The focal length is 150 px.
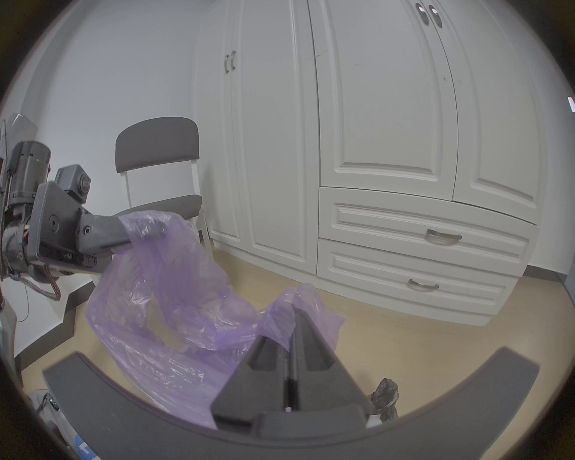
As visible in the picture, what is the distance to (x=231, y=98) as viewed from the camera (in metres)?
0.54

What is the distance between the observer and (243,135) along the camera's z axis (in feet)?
1.90

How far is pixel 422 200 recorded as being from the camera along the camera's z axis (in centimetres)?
33.4

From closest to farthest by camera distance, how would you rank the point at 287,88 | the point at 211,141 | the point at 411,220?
1. the point at 411,220
2. the point at 287,88
3. the point at 211,141

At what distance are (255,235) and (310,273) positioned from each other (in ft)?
1.06

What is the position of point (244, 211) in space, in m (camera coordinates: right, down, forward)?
(-0.206, -0.092, 0.732)

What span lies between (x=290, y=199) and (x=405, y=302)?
58.6cm

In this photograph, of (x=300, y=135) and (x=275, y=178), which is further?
(x=275, y=178)

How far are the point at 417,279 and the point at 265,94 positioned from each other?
84.6 centimetres

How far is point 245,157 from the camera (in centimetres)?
61.3

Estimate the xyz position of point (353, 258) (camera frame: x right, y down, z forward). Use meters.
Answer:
(0.232, 0.098, 0.518)

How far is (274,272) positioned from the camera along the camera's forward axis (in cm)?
79.7

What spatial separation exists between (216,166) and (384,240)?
2.715ft

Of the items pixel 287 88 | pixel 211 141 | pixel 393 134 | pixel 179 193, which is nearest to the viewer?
pixel 393 134

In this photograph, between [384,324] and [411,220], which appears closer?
[411,220]

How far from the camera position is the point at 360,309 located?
0.54 metres

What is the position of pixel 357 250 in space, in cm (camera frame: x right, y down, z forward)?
(23.8, 6.5, 49.7)

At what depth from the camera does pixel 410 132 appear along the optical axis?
0.969ft

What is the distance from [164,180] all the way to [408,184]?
4.241 feet

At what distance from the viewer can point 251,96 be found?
0.49 m

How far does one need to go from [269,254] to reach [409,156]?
66.7 cm

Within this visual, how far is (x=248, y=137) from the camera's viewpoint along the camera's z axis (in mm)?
568

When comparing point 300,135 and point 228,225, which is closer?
point 300,135
